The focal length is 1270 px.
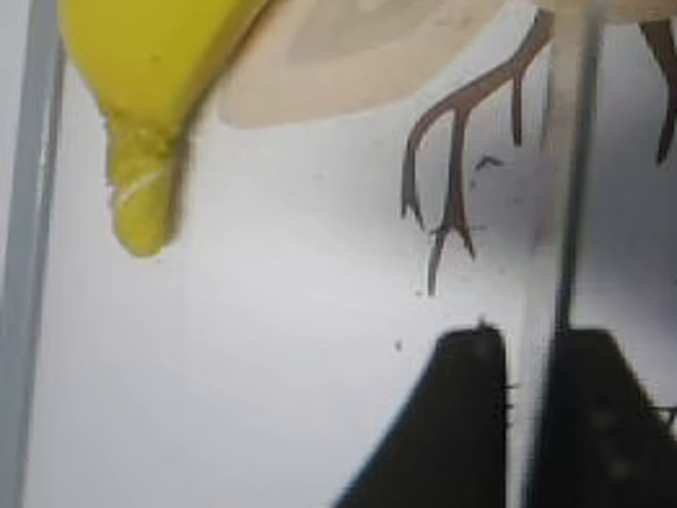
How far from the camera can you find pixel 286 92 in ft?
0.791

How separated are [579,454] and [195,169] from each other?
163 millimetres

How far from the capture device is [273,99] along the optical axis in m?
0.242

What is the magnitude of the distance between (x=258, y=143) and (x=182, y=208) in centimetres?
2.0

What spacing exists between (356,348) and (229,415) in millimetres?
29

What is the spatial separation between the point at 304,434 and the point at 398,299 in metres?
0.032

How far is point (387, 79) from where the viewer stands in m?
0.236

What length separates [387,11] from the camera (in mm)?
233

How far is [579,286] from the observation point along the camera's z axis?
23.5 centimetres

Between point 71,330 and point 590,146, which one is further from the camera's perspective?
point 71,330

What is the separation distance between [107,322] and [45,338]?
0.013 m

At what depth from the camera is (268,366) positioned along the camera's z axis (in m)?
0.253

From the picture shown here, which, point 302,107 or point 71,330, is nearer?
point 302,107

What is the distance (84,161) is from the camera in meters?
0.254

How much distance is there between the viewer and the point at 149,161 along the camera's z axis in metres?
0.233

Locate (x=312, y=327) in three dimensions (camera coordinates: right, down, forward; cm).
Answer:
(-0.5, 1.4, 25.0)

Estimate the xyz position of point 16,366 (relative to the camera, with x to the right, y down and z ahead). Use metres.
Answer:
(-0.062, 0.021, 0.265)

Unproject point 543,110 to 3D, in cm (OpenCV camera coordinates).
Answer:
(3.7, -2.6, 23.1)

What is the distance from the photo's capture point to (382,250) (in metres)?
0.243

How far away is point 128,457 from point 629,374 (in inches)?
6.82
